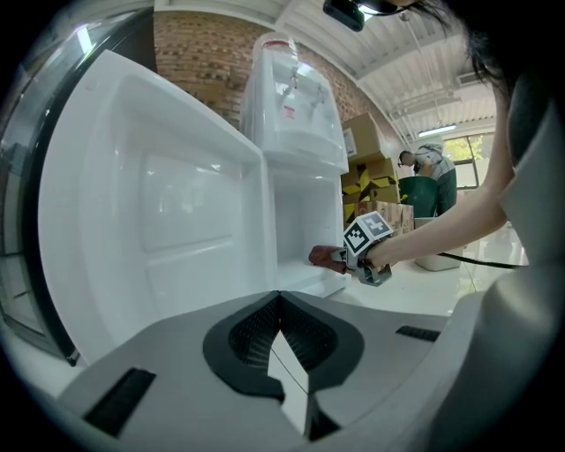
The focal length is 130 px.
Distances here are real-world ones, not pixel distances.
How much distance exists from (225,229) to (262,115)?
275 millimetres

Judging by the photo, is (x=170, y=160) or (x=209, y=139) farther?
(x=209, y=139)

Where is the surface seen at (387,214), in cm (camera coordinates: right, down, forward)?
(46.6, -4.4, 50.1)

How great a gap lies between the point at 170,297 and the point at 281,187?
413mm

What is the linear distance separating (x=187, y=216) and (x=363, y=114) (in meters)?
0.854

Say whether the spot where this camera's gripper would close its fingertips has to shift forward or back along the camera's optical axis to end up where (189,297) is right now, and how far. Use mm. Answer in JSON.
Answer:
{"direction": "forward", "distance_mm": 25}

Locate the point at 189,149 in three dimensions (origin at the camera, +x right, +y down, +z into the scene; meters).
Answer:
(-0.124, -0.100, 0.142)

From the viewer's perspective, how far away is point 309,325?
68 millimetres

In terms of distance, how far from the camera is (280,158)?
29.4 centimetres

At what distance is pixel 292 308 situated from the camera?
3.31 inches

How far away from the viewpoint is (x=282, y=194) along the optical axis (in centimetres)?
51.4

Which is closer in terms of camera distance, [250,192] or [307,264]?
[250,192]

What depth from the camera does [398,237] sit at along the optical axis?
217 millimetres

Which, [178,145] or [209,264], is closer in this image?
[178,145]

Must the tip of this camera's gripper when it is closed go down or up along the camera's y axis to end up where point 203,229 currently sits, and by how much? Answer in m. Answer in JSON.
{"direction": "up", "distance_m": 0.046}

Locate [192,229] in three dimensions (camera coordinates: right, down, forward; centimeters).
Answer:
(-11.7, 0.7, 15.2)

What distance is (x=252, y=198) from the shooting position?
261 mm

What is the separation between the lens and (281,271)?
45.1 cm

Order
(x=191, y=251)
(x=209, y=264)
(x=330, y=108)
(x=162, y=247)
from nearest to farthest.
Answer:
(x=162, y=247)
(x=191, y=251)
(x=209, y=264)
(x=330, y=108)

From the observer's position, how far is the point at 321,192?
47.1 centimetres

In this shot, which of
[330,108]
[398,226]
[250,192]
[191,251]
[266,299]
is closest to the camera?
[266,299]

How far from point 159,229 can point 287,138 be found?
11.68 inches

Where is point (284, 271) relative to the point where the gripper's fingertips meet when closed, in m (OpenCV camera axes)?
(-0.002, 0.109, 0.339)

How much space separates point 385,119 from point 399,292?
379.3 cm

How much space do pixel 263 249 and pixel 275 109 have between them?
0.352m

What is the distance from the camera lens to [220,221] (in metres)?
0.200

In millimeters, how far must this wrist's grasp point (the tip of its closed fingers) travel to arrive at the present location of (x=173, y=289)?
134
